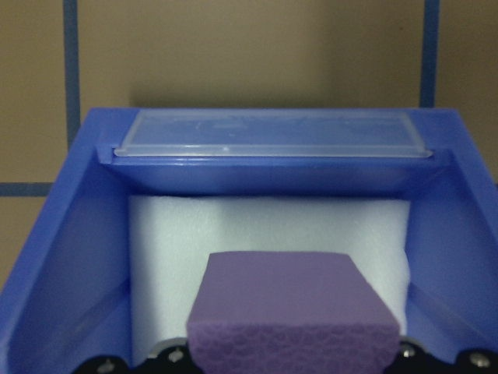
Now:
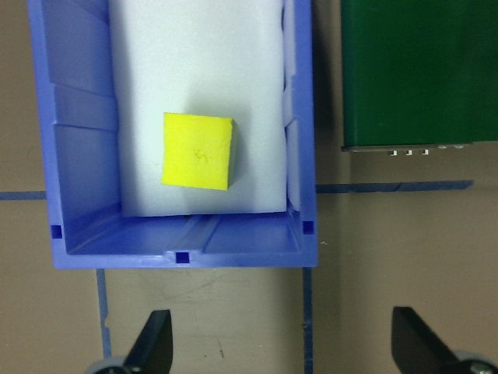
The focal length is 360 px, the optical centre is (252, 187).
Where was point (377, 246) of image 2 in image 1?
out of view
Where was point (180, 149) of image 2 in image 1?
out of view
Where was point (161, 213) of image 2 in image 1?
out of view
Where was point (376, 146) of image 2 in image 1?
out of view
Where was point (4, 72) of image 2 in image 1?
out of view
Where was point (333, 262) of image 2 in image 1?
out of view
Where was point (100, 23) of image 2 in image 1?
[115, 304]
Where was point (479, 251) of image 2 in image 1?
out of view
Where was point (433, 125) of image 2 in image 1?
out of view
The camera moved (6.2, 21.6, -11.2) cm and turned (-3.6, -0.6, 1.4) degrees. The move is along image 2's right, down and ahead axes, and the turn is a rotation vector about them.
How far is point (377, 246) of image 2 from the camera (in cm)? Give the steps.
In image 1: out of view, so can't triangulate
Depth ≈ 41.0 cm
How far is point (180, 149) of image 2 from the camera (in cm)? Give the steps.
In image 1: out of view, so can't triangulate
Depth ≈ 31.8 cm
